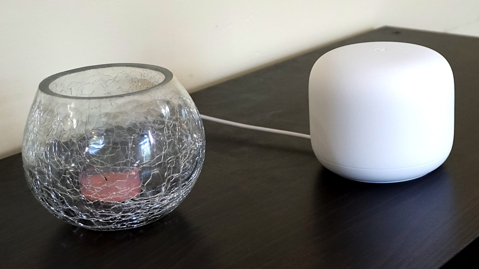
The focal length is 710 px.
The range from the camera to the rounded router base near (383, 172) is 52.0 centimeters.
The direct distance between the crackle glass bowl near (112, 145) and pixel (391, 99) works out to 19.6 centimeters.
The white power cable near (255, 127) lies at roughly 63.3 centimeters from the camera.
The glass bowl rim near (54, 77) and the white power cable near (255, 127) are 20.5 centimeters apart.
From the camera's viewpoint, the farther of the crackle glass bowl near (112, 145) and pixel (410, 179) is pixel (410, 179).
Along the camera's viewing axis, the glass bowl rim near (54, 77) is 48.8 centimeters out.
